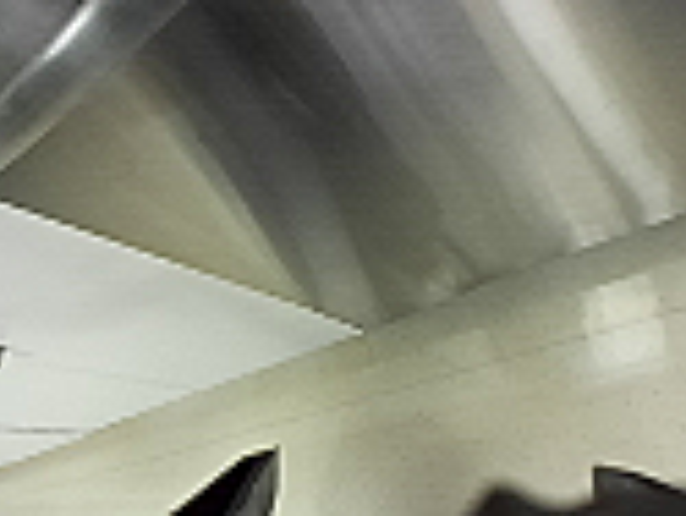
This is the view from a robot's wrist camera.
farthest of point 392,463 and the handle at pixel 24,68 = Point 392,463
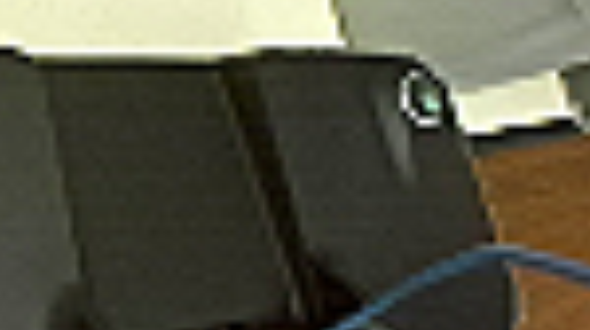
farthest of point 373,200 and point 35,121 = Point 373,200
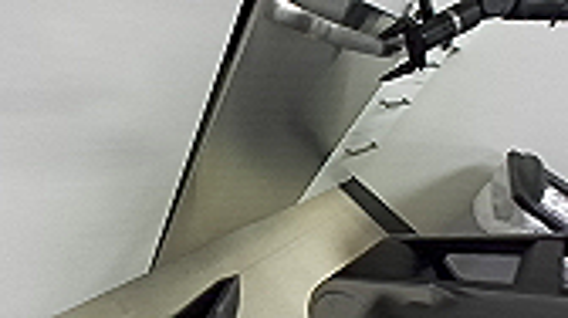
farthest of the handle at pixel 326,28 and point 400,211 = Point 400,211
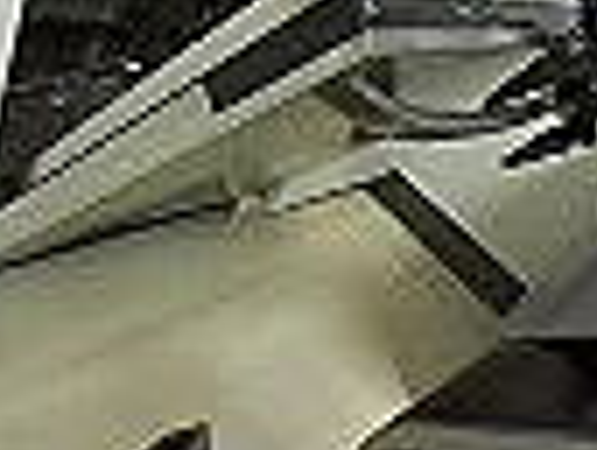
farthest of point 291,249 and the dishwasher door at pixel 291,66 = Point 291,249
